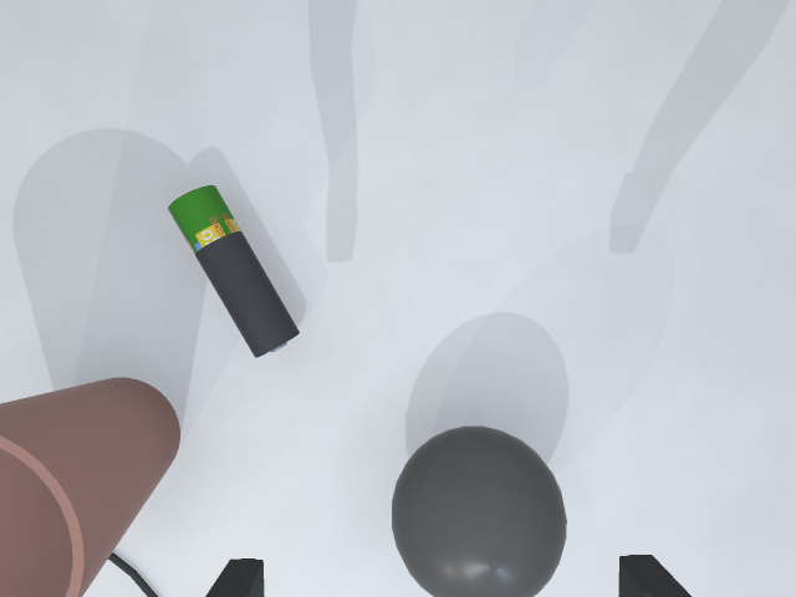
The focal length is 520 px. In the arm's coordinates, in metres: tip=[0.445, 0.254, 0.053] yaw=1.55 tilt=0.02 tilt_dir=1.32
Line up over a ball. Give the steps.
Ball: pixel (478, 515)
Going straight down, the gripper lands at: (429, 505)
Gap right in the picture: about 0.016 m
Gap up in the picture: about 0.000 m
Picture right, in the arm's axes = (cos(yaw), sin(yaw)) = (cos(1.55), sin(1.55)) = (0.021, 1.000)
Picture up, in the arm's axes = (-sin(yaw), cos(yaw)) = (-1.000, 0.021)
Move = gap right * picture right + gap up * picture up = 0.016 * (0.021, 1.000) + 0.000 * (-1.000, 0.021) = (0.000, 0.016) m
Target = tip + move = (0.445, 0.254) + (0.000, 0.016) = (0.445, 0.270) m
Length of the move = sqrt(0.000^2 + 0.016^2) = 0.016 m
Lined up before moving (within 0.02 m)? 0.016 < 0.02, so yes
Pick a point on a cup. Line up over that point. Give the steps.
Cup: pixel (87, 474)
Going straight down, the gripper lands at: (429, 505)
Gap right in the picture: about -0.102 m
Gap up in the picture: about 0.024 m
Picture right, in the arm's axes = (cos(yaw), sin(yaw)) = (cos(1.55), sin(1.55)) = (0.021, 1.000)
Picture up, in the arm's axes = (-sin(yaw), cos(yaw)) = (-1.000, 0.021)
Move = gap right * picture right + gap up * picture up = -0.102 * (0.021, 1.000) + 0.024 * (-1.000, 0.021) = (-0.026, -0.101) m
Target = tip + move = (0.445, 0.254) + (-0.026, -0.101) = (0.419, 0.153) m
Length of the move = sqrt((-0.026)^2 + (-0.101)^2) = 0.104 m
Lined up before moving (within 0.02 m)? 0.104 >= 0.02, so no
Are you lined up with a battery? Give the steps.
Battery: pixel (233, 270)
Going straight down, the gripper lands at: (429, 505)
Gap right in the picture: about -0.074 m
Gap up in the picture: about 0.080 m
Picture right, in the arm's axes = (cos(yaw), sin(yaw)) = (cos(1.55), sin(1.55)) = (0.021, 1.000)
Picture up, in the arm's axes = (-sin(yaw), cos(yaw)) = (-1.000, 0.021)
Move = gap right * picture right + gap up * picture up = -0.074 * (0.021, 1.000) + 0.080 * (-1.000, 0.021) = (-0.082, -0.072) m
Target = tip + move = (0.445, 0.254) + (-0.082, -0.072) = (0.363, 0.182) m
Length of the move = sqrt((-0.082)^2 + (-0.072)^2) = 0.109 m
Lined up (within 0.02 m)? 0.109 >= 0.02, so no
